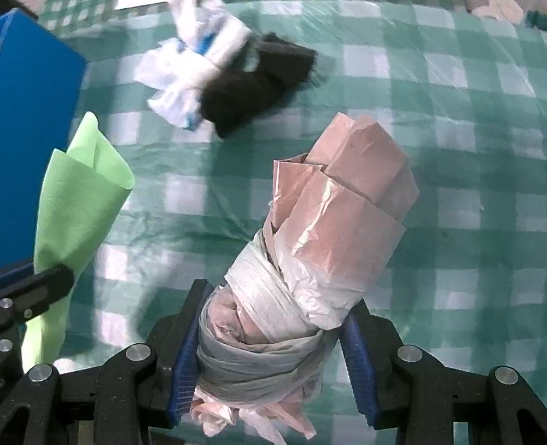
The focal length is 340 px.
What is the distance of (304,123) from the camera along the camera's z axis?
0.24 meters

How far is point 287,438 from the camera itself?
0.23m

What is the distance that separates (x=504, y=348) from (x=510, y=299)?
41mm

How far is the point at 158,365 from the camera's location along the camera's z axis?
76mm

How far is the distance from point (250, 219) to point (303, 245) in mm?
160

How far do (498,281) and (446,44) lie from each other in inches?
7.76

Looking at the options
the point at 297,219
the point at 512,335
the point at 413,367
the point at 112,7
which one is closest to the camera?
the point at 413,367

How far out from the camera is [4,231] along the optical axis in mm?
203

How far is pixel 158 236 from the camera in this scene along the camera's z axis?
0.841 feet

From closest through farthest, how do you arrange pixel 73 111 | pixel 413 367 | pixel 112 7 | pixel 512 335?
pixel 413 367 → pixel 512 335 → pixel 73 111 → pixel 112 7

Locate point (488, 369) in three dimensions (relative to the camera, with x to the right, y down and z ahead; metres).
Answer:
(0.171, 0.120, 0.211)

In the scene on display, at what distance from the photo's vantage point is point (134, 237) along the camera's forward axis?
0.852 feet

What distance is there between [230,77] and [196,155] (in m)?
0.07

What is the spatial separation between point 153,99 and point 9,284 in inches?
6.86

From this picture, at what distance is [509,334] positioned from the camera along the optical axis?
210mm

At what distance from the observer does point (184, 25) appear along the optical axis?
209 mm

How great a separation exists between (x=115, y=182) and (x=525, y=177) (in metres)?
0.28

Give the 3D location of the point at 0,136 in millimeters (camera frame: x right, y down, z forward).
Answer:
(-208, -62, 188)

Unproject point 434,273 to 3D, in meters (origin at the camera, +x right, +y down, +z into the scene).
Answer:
(0.117, 0.038, 0.224)

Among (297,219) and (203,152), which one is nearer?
(297,219)

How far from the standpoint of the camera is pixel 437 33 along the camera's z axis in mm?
228

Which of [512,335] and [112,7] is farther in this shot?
[112,7]

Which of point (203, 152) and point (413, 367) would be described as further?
point (203, 152)
